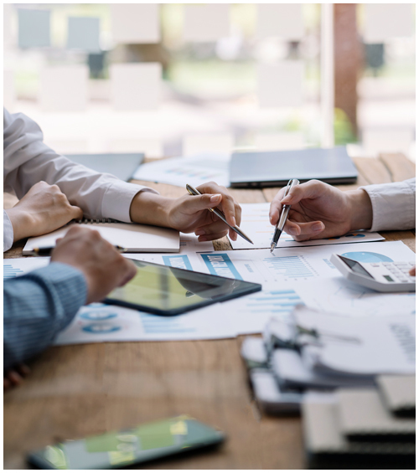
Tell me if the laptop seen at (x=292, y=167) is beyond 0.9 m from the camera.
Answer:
Yep
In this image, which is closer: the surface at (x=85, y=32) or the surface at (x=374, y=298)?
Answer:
The surface at (x=374, y=298)
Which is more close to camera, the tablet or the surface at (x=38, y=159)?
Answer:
The tablet
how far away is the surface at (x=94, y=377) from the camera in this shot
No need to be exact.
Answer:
About 0.8 m
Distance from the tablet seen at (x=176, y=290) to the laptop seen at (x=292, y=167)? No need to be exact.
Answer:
About 0.7 m
